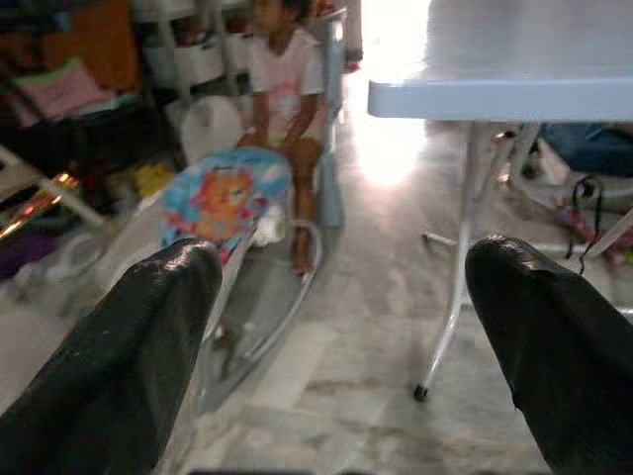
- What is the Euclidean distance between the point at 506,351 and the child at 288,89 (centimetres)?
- My estimate is 128.3 cm.
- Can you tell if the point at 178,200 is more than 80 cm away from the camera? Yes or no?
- yes
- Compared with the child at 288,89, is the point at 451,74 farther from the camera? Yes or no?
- no
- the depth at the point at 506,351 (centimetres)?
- Around 8.4 cm.
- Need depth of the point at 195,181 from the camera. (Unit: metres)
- Looks like 1.180 m.
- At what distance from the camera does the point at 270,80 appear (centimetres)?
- Depth: 127.9 cm.
